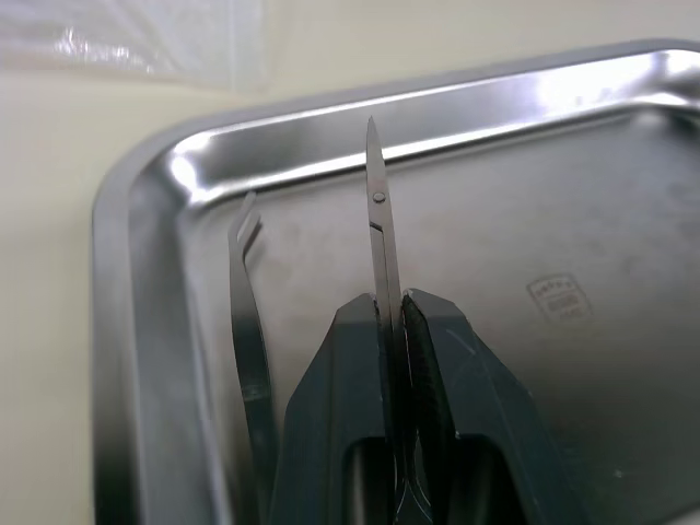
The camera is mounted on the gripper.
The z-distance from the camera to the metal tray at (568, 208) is 8.0 in.
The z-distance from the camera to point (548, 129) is 9.1 in.
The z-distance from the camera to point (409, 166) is 8.5 in.
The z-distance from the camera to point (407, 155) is 8.4 in.
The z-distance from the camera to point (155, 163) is 6.9 in.
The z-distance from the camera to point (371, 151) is 5.4 in.
